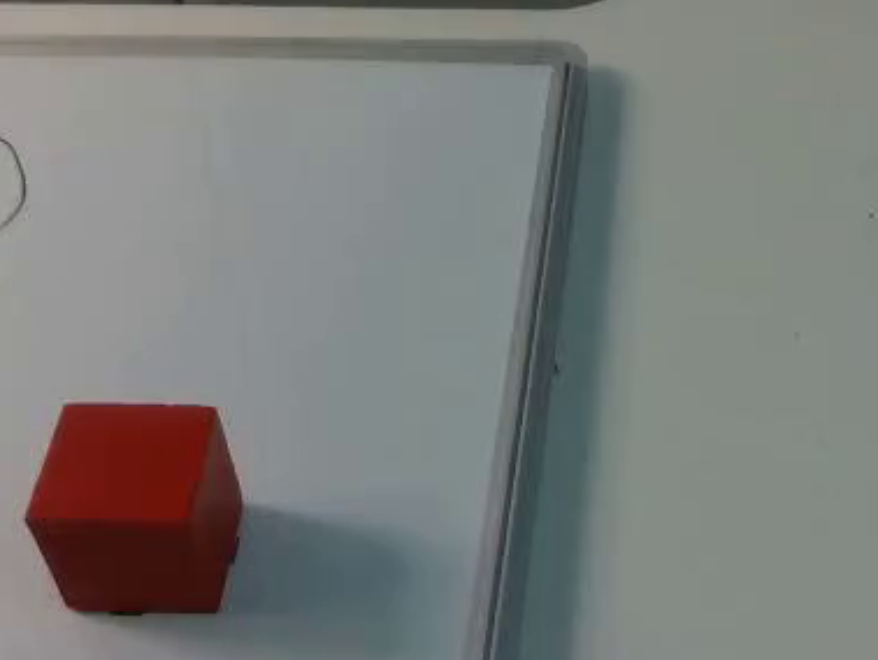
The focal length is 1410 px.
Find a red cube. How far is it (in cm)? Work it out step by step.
Location: (135, 507)
Edges: (26, 508), (242, 508)
Size in the image = 242 - 26 = 216 px
Actual size ~ 7.2 cm
Distance = focal length * actual size / size in the image = 1410 * 7.2 / 216 = 47.0 cm
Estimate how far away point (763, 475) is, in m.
0.50
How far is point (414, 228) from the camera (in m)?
0.59
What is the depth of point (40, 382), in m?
0.54
